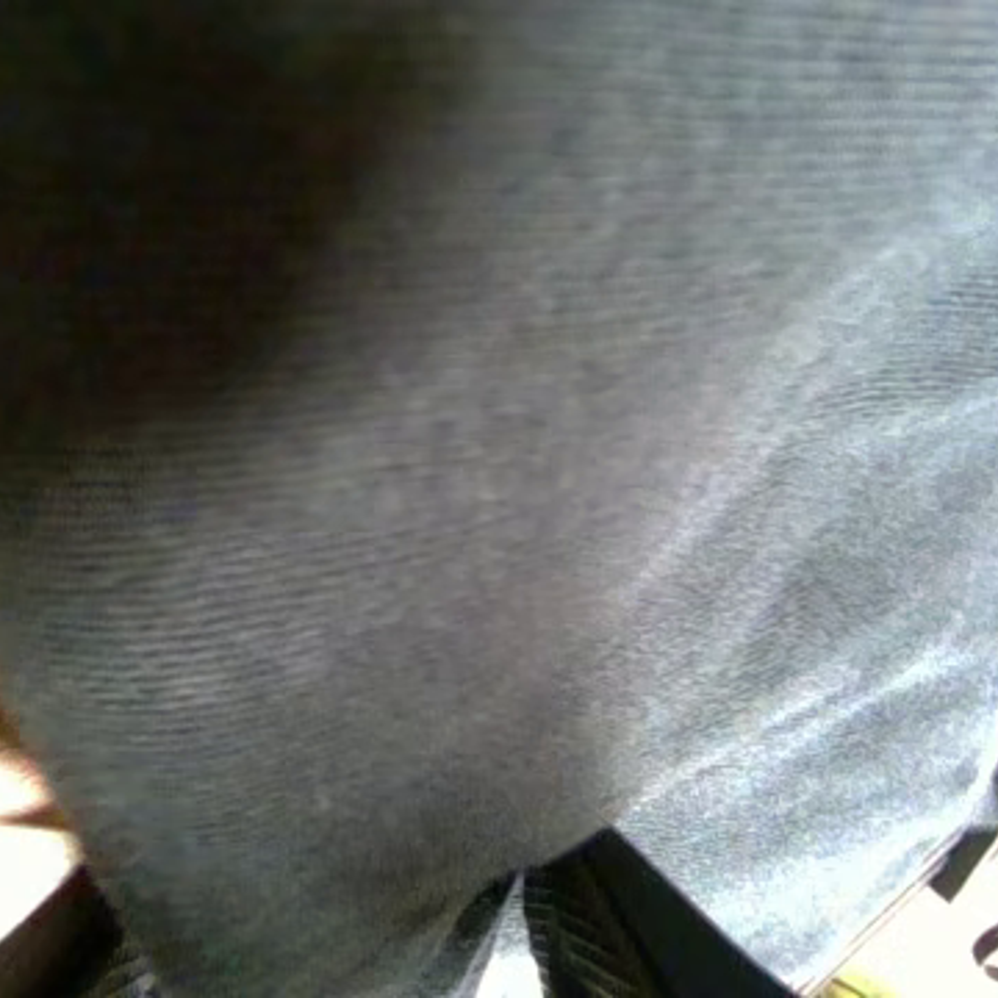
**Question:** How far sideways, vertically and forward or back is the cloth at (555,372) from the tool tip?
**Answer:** right 1.6 cm, up 4.9 cm, forward 0.0 cm

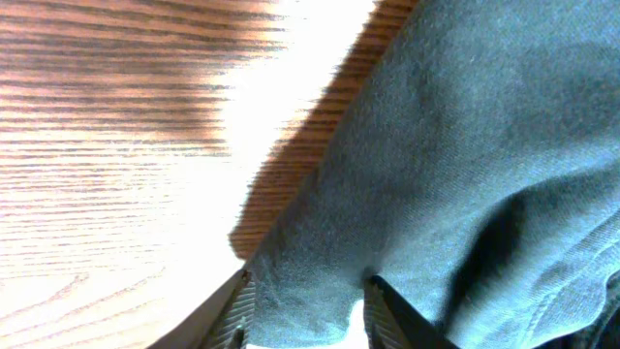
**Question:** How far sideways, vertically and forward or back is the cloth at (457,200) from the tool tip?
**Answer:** right 5.0 cm, up 1.8 cm, forward 2.1 cm

